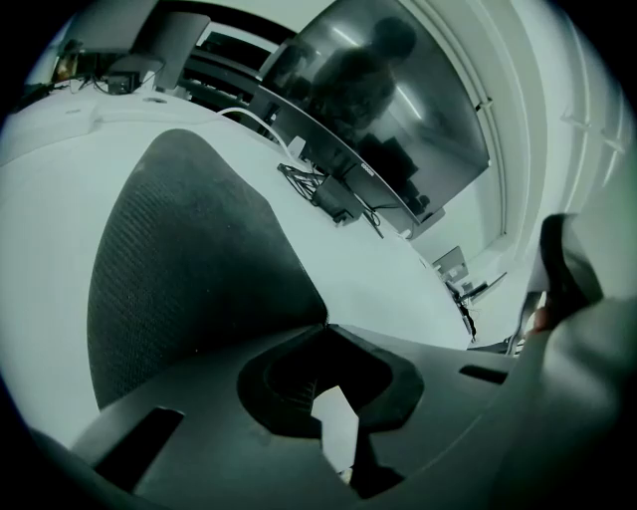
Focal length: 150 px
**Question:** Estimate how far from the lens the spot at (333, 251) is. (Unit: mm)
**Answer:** 206 millimeters

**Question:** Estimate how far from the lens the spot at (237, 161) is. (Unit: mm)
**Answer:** 193 millimeters

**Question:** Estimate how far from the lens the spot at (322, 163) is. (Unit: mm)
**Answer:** 426 millimeters

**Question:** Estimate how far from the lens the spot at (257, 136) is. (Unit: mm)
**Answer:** 326 millimeters

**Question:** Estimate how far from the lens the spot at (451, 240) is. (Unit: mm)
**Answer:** 1158 millimeters

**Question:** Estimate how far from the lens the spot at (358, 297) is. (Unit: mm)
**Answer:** 177 millimeters

